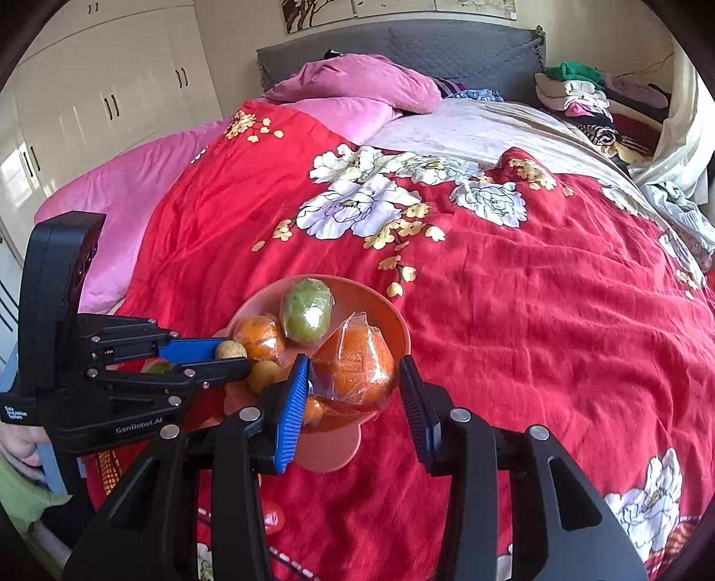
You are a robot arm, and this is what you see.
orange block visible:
no
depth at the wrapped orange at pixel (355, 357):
4.1 in
